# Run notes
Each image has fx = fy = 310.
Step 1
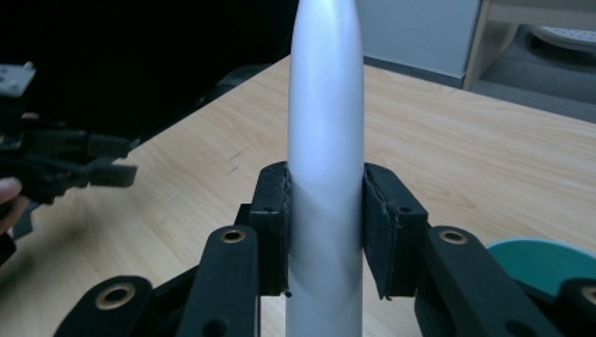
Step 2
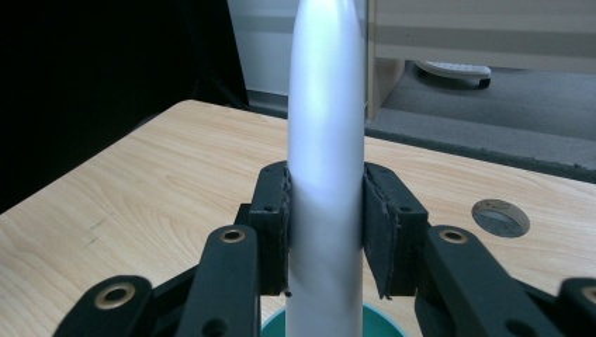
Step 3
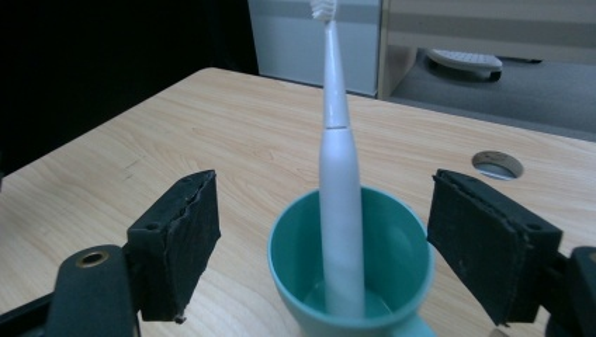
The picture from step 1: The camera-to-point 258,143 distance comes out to 41.4 cm.
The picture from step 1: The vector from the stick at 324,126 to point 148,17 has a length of 93.1 cm.
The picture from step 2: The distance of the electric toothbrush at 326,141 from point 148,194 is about 36.6 cm.
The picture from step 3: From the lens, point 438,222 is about 9.2 cm away.
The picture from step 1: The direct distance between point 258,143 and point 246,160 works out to 3.3 cm.
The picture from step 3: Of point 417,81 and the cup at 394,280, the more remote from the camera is point 417,81.
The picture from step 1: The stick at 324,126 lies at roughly 9.0 cm from the camera.
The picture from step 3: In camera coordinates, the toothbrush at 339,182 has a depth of 16.2 cm.
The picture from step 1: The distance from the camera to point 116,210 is 36.8 cm.
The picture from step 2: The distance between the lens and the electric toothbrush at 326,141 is 9.0 cm.
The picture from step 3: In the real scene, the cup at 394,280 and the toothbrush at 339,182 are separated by 9.4 cm, point to point.
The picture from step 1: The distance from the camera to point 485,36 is 122.1 cm.
